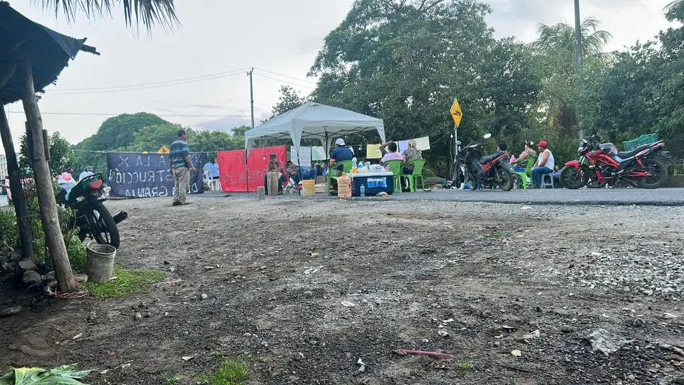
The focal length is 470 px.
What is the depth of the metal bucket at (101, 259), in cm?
407.4
